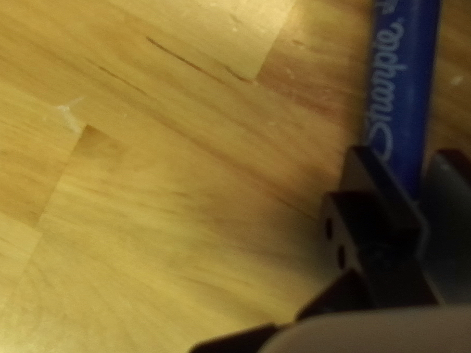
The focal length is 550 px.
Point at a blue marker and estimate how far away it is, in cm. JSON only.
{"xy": [406, 73], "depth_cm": 15.0}
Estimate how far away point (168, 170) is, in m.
0.167
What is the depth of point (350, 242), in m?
0.123
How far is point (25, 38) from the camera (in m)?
0.163
